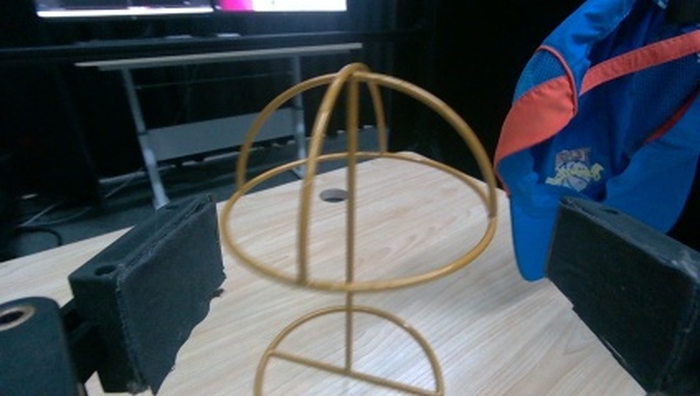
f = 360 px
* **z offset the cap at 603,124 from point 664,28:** 1.8 in.
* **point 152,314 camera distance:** 2.6 in.
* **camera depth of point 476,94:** 60.7 in.
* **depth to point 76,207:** 62.6 in.
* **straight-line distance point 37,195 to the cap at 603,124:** 85.2 in.
